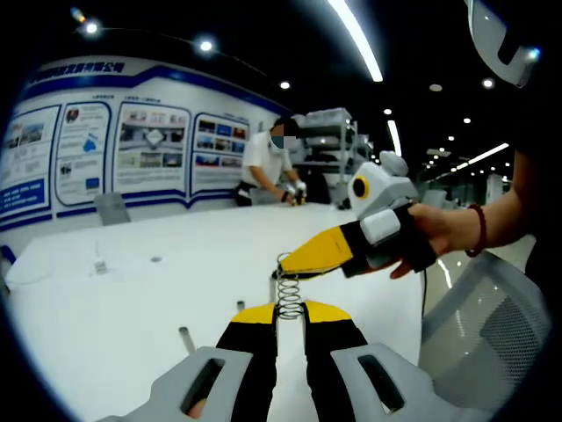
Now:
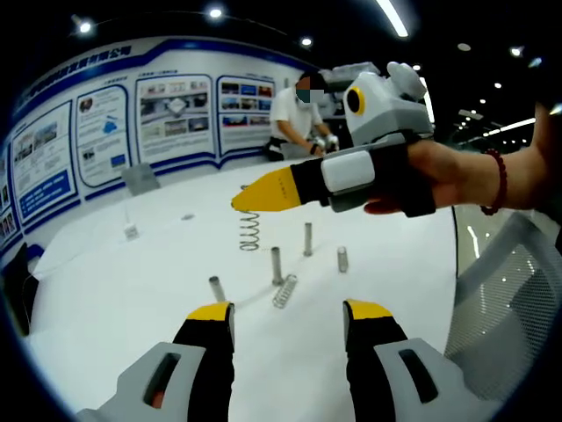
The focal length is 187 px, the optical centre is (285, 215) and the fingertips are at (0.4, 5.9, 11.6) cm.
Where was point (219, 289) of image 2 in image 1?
[188, 339]
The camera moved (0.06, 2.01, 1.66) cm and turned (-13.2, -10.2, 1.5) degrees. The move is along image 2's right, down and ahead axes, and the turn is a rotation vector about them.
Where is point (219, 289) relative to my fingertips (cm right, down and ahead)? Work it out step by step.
Match in image 1: (188, 339)
Lens distortion: too large to triangulate
Estimated depth: about 17.9 cm
Right of the camera: about -7.0 cm
Down from the camera: about 7.9 cm
Offset = (right, down, depth) - fingertips = (-7.0, 7.9, 17.9) - (0.4, 5.9, 11.6) = (-7.4, 2.0, 6.3) cm
Would closing now pinch that exact spot? no
